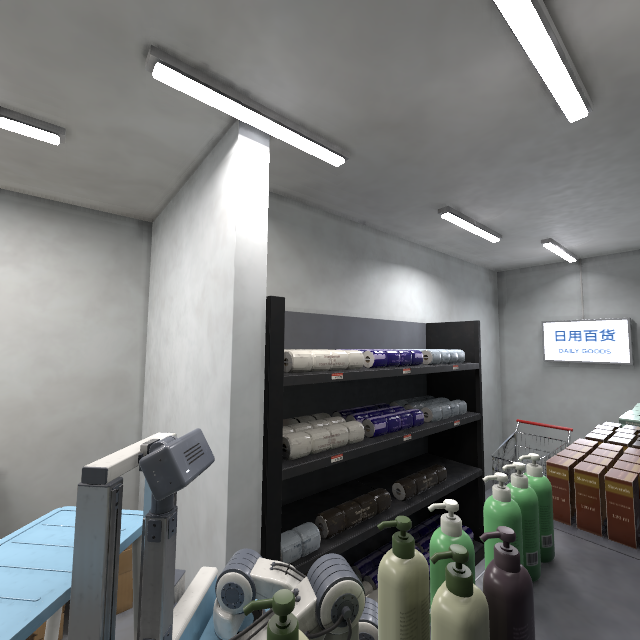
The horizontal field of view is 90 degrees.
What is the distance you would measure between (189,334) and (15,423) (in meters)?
1.37

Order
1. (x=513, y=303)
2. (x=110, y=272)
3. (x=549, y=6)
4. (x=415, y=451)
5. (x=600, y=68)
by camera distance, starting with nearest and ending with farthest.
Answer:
1. (x=549, y=6)
2. (x=600, y=68)
3. (x=110, y=272)
4. (x=415, y=451)
5. (x=513, y=303)

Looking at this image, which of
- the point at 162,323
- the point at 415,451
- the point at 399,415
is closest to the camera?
the point at 399,415

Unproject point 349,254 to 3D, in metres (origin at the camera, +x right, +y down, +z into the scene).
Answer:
(0.225, -0.500, 2.449)

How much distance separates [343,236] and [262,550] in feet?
6.45

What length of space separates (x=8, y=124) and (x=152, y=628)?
1.86 metres

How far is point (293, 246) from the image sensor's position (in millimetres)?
2117

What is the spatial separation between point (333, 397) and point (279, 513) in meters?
0.96

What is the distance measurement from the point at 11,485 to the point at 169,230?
1.86 m

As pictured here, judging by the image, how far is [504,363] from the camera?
4.04 meters

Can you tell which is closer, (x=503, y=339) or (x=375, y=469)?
(x=375, y=469)

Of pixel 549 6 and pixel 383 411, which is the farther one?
pixel 383 411

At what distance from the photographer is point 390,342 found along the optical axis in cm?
267.5

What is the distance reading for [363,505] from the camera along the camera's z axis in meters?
1.75

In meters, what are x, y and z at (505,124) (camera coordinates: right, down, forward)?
(0.806, -0.849, 1.394)

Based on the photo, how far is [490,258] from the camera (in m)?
3.53

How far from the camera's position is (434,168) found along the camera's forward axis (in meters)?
1.75

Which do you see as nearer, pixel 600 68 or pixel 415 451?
pixel 600 68

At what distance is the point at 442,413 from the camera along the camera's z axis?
90.30 inches

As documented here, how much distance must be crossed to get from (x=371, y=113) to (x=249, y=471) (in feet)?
5.12

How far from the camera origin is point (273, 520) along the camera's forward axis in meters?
1.34

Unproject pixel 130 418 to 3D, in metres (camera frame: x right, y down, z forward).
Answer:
(-1.416, 0.736, 2.397)

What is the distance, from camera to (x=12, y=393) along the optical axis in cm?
200.1
